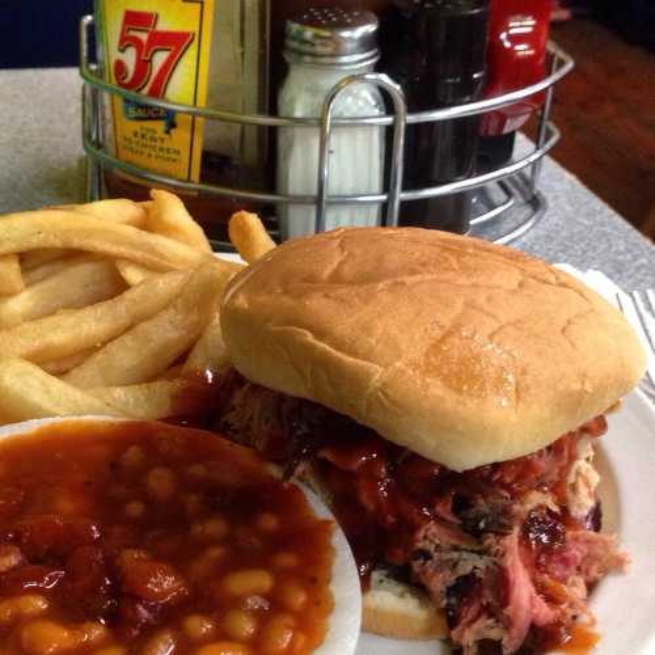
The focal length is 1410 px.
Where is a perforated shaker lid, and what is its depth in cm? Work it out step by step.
Location: (333, 37)
Opposite edges: (286, 34), (376, 38)
Size in pixels = √((376 - 286)² + (38 - 34)²) = 90 px
True size ≈ 3.7 cm
Distance from the camera = focal length · true size / size in pixels = 1410 · 3.7 / 90 = 58.0 cm
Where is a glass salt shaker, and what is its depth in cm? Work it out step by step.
Location: (305, 97)
Opposite edges: (326, 228), (332, 11)
Size in pixels = √((332 - 326)² + (228 - 11)²) = 217 px
True size ≈ 9.1 cm
Distance from the camera = focal length · true size / size in pixels = 1410 · 9.1 / 217 = 59.1 cm
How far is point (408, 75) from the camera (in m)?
0.600
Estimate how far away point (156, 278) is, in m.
0.526
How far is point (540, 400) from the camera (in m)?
0.435
